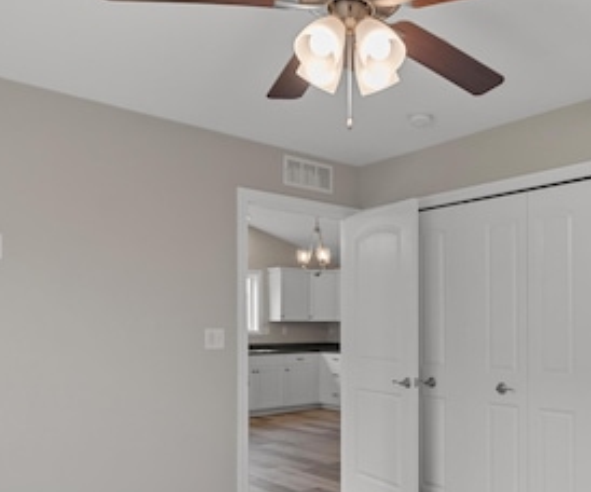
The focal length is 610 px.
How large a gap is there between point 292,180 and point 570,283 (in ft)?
6.55

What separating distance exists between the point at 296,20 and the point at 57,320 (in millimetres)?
1918

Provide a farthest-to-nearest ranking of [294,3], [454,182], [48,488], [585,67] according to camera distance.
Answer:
1. [454,182]
2. [48,488]
3. [585,67]
4. [294,3]

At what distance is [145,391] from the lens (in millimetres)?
3541

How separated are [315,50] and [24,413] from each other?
7.87 ft

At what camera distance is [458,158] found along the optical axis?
3792 millimetres

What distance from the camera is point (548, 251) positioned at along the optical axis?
124 inches

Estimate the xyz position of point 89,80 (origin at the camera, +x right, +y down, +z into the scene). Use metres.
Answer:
(-0.92, -0.75, 3.31)

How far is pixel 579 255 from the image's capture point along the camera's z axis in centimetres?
299

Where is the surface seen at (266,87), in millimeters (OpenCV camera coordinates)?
(-98, -749, 3190)

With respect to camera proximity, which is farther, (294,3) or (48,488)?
(48,488)

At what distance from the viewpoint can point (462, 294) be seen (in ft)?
11.9

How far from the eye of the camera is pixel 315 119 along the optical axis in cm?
363

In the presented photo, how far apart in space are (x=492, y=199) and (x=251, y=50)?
1599 millimetres

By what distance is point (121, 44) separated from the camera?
113 inches

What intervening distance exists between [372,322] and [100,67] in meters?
2.08

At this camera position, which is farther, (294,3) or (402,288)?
(402,288)

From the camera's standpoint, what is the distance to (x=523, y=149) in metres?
3.37

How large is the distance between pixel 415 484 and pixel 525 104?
7.52 ft

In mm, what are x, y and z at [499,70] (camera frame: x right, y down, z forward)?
(953, -799, 2785)

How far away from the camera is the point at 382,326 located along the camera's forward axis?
3928 millimetres

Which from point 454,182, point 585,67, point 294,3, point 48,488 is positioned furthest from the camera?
point 454,182

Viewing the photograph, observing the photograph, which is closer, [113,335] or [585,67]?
[585,67]
